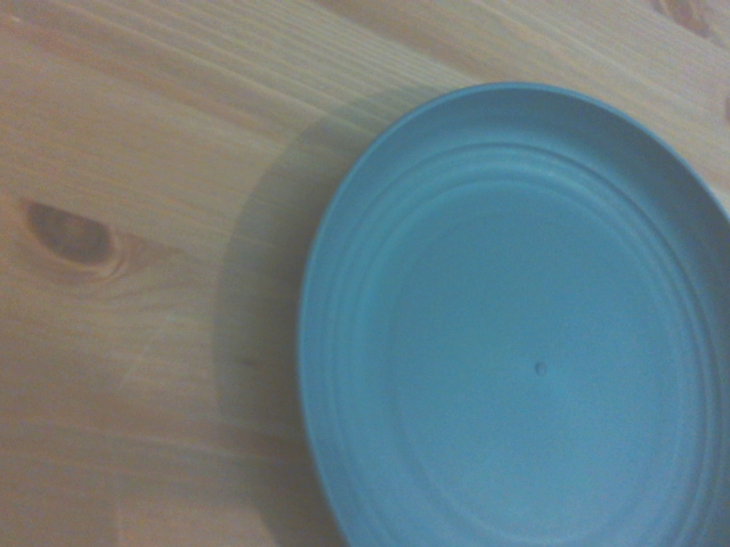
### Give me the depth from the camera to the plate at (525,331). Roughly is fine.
Approximately 23 cm

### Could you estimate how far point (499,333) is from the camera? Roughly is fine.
Approximately 23 cm

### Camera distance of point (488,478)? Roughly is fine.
Approximately 21 cm

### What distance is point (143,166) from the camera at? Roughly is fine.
Approximately 20 cm

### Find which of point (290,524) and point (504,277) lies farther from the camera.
Point (504,277)

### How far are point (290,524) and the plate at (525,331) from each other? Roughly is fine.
Approximately 10 cm

